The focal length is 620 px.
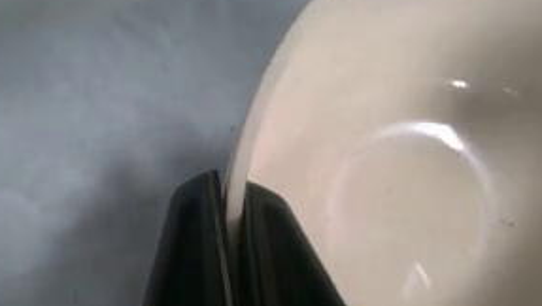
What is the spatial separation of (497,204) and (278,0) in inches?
21.21

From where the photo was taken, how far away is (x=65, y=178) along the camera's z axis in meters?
0.623

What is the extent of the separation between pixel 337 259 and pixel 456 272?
0.115 ft

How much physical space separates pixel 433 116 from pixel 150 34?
0.518 meters

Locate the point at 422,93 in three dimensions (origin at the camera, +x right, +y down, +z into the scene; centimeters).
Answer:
(3.9, -1.5, 17.4)

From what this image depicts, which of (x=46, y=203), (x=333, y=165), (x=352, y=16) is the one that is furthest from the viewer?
(x=46, y=203)

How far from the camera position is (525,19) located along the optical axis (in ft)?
0.526

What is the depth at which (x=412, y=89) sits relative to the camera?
17.2cm

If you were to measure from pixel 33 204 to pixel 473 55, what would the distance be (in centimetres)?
54.1

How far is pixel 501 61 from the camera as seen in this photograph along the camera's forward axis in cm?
17.0

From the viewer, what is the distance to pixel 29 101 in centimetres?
61.8

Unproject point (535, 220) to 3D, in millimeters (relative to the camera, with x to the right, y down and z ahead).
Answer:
(72, 19, 179)

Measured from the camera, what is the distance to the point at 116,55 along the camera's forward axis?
643 mm

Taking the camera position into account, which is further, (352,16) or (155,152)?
(155,152)

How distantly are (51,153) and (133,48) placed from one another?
5.49 inches

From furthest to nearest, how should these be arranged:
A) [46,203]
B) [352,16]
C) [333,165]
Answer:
[46,203] → [333,165] → [352,16]

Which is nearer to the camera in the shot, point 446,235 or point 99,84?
point 446,235

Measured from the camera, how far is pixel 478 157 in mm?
181

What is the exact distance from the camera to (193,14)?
0.665 m

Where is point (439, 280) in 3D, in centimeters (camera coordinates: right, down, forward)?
(4.6, 3.6, 17.6)

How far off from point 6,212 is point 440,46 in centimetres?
54.9

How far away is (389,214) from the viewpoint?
0.175 meters
